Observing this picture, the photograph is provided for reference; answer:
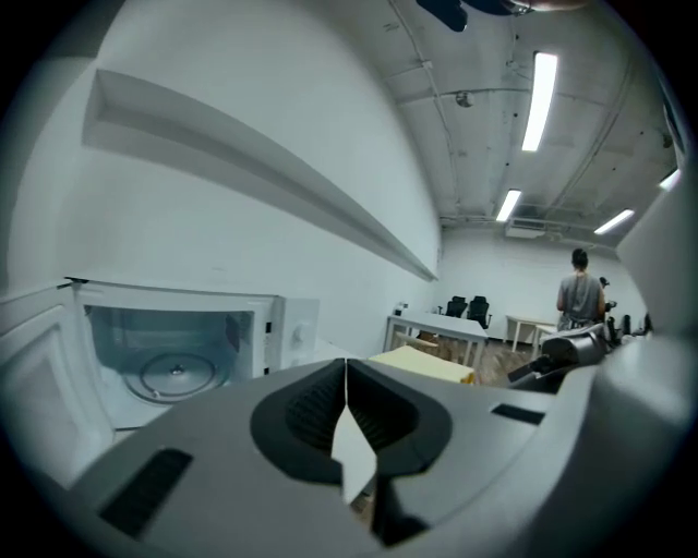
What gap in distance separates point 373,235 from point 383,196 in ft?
1.061

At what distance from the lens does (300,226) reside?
29.02 inches

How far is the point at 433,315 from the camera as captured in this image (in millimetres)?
2014

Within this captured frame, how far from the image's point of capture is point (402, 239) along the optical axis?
1418 mm

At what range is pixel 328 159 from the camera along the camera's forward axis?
616mm

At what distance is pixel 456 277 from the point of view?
12.253ft

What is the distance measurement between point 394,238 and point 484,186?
273.3 cm

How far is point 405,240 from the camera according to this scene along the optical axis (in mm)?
1464

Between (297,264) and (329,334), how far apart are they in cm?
48.0

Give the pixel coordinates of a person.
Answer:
[578,293]

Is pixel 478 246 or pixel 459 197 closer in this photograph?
pixel 459 197

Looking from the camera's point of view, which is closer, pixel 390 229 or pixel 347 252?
pixel 347 252

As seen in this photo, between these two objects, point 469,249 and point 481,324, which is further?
point 469,249

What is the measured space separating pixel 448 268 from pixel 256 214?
4.415 metres

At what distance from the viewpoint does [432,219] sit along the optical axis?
8.816 feet

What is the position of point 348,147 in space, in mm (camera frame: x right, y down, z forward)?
(1, -673, 708)

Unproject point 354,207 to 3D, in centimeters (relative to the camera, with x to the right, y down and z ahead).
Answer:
(3.8, -40.3, 87.8)

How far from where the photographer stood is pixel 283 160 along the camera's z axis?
51.8 cm
